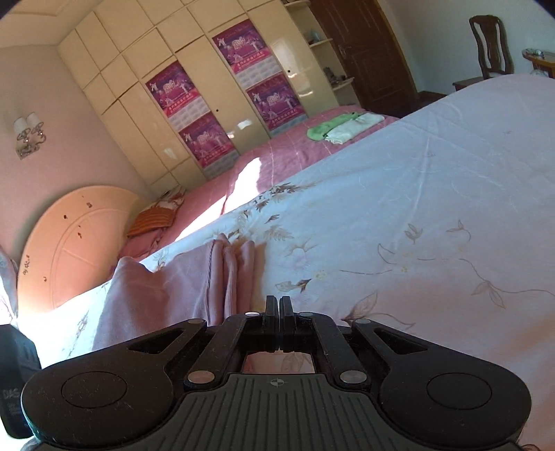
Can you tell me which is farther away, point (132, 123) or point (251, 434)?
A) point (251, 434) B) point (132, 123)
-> B
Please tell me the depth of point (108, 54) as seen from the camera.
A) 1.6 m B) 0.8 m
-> A
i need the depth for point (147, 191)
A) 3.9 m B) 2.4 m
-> B
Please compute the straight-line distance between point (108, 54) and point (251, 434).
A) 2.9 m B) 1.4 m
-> A
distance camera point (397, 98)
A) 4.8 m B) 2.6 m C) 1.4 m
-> B
